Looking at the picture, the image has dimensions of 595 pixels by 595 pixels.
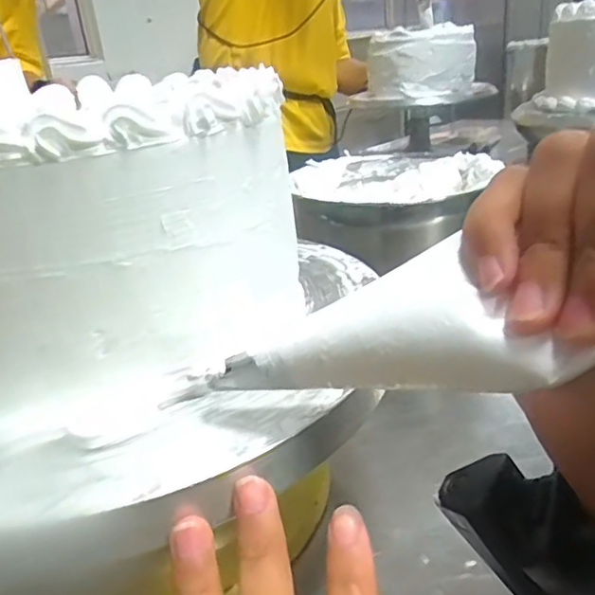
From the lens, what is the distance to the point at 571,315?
14.7 centimetres

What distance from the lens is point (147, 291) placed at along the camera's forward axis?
0.21 m

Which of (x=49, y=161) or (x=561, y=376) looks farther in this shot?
(x=49, y=161)

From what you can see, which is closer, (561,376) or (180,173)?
(561,376)

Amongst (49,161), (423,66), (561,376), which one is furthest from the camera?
(423,66)

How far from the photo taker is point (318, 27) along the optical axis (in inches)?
47.78

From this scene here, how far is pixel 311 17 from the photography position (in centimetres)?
119.2

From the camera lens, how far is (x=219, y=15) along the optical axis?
1.21 metres

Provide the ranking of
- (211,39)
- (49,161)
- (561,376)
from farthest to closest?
(211,39) → (49,161) → (561,376)

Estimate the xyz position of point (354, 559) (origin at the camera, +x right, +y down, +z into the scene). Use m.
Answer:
(0.018, 0.084, 0.183)

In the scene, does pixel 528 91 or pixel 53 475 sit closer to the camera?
pixel 53 475

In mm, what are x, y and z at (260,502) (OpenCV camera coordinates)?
(-13, 69, 192)

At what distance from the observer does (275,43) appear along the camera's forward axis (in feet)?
3.86

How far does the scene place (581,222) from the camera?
146 millimetres

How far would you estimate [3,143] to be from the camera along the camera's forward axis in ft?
0.60

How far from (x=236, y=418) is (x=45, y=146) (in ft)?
0.39

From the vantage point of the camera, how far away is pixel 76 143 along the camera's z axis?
18.7 cm

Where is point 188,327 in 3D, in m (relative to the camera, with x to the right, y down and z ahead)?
(-0.043, 0.012, 0.221)

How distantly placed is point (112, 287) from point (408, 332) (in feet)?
0.35

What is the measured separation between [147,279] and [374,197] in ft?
1.31

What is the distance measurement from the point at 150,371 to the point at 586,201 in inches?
6.39

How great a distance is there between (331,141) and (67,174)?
122.9cm

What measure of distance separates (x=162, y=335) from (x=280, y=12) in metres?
1.12
